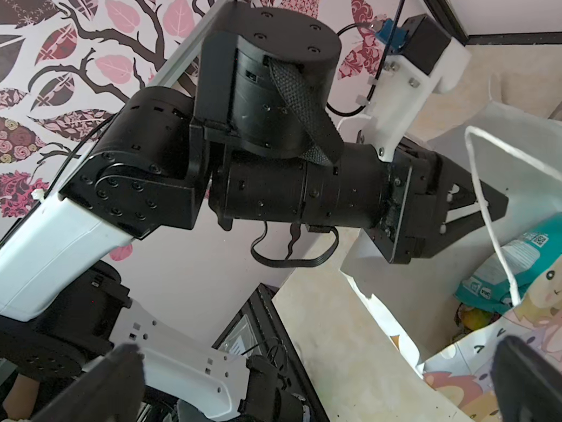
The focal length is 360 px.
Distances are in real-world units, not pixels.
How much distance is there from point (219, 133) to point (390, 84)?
4.79 inches

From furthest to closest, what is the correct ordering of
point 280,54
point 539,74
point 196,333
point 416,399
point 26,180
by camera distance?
point 196,333, point 26,180, point 539,74, point 416,399, point 280,54

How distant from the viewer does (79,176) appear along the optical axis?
229mm

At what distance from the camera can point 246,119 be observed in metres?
0.194

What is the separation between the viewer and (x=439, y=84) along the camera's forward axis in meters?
0.232

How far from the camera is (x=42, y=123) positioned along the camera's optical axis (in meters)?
0.642

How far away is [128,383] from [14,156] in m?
0.696

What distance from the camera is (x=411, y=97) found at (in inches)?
9.12

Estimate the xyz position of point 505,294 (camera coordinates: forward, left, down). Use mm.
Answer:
(333, -210, 71)

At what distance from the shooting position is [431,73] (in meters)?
0.225

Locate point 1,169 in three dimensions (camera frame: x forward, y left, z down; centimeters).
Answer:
(65.2, 46.2, -7.2)

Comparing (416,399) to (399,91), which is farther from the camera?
(416,399)

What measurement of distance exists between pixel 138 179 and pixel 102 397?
146 mm

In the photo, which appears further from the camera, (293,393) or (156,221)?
(293,393)

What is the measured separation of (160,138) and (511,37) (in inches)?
30.61

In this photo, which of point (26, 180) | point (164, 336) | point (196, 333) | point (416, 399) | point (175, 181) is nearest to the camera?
point (175, 181)

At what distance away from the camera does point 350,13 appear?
2.383 ft

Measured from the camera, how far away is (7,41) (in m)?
0.584

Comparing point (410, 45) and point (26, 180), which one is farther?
point (26, 180)

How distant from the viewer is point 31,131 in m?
0.643

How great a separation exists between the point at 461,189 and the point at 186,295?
704mm

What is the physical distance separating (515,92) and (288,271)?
0.601 meters

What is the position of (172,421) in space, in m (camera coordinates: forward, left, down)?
(0.869, 0.222, 0.404)
